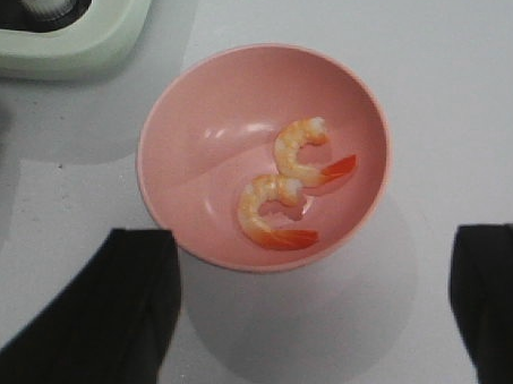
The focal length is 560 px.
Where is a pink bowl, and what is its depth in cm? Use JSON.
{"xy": [210, 130], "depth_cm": 34.0}
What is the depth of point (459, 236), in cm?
10.8
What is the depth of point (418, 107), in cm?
37.7
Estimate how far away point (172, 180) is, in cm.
31.3
